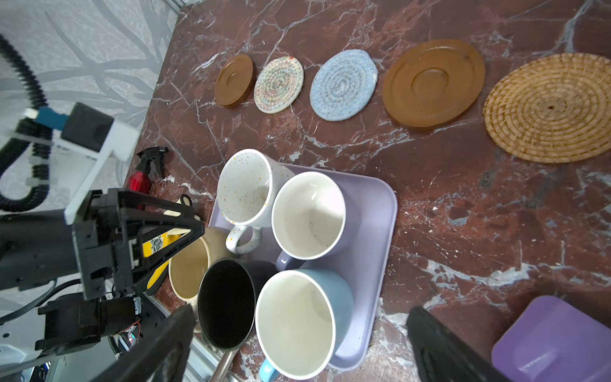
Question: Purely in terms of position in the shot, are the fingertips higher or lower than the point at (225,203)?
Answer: In the shot, the fingertips appear lower than the point at (225,203).

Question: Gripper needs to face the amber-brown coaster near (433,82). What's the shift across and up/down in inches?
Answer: Approximately 6.8 inches right and 3.2 inches up.

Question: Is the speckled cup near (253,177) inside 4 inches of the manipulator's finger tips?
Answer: no

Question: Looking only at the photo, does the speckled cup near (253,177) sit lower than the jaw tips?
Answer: No.

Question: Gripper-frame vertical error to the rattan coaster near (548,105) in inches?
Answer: Target offset 2.5 inches up.

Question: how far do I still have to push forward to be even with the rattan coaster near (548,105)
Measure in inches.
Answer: 6.4 inches from the fingertips.

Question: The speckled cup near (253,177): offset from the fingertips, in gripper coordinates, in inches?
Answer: Go 2.5 inches left, 1.6 inches down and 9.5 inches forward.

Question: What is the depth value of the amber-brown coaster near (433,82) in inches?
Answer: Roughly 10.5 inches from the viewpoint.

